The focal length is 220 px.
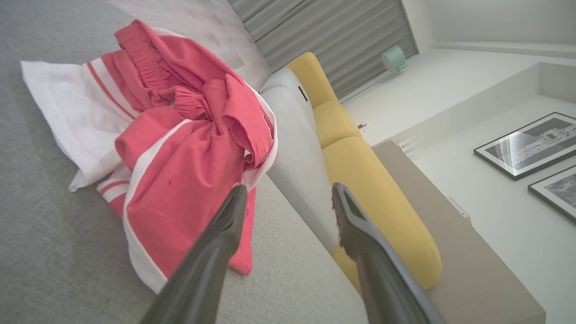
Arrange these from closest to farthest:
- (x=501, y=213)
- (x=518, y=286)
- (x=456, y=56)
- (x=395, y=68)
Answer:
1. (x=518, y=286)
2. (x=501, y=213)
3. (x=456, y=56)
4. (x=395, y=68)

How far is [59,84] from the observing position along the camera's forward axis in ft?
0.546

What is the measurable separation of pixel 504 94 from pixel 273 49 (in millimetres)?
2902

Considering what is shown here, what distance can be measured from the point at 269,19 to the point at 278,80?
2011 millimetres

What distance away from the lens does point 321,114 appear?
2.459 meters

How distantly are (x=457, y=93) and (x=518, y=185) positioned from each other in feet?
3.327

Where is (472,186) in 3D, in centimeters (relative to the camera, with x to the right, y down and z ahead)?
(127.4, 9.7, 149.1)

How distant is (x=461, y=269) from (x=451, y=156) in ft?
3.964

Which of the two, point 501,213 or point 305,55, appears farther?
point 305,55

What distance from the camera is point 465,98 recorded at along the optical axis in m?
1.799

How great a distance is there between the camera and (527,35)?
75.38 inches

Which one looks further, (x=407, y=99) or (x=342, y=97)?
(x=342, y=97)

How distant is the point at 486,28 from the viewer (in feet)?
7.534

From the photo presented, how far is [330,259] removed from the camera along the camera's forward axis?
1.915 feet

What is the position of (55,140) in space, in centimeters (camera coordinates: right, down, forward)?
(-17.2, -2.3, 15.3)

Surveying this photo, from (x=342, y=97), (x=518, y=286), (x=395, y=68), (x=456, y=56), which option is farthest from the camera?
(x=342, y=97)

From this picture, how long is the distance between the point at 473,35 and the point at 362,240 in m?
3.660

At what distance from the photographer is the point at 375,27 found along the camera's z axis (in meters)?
3.212

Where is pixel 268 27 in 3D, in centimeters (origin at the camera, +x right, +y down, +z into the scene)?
(-29.3, -215.9, 323.1)

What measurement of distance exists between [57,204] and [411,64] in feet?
12.932

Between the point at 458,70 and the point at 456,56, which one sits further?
the point at 456,56

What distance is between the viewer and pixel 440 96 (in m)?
2.047

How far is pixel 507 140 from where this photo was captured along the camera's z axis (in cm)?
156.5
